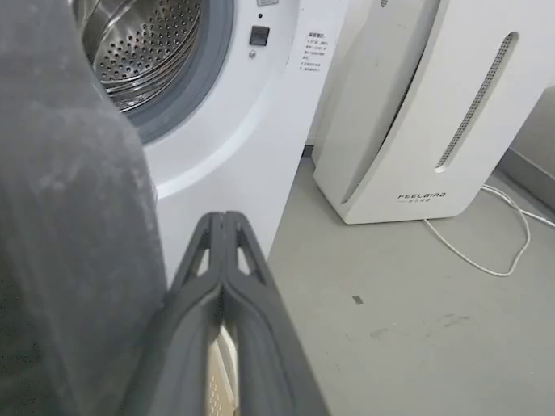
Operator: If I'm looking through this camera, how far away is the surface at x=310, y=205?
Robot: 1065 mm
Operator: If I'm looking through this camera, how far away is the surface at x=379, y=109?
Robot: 867 mm
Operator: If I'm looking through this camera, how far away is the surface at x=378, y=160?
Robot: 901 mm
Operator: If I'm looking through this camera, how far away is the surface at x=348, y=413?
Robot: 640 mm
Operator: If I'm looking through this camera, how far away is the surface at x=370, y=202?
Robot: 981 mm
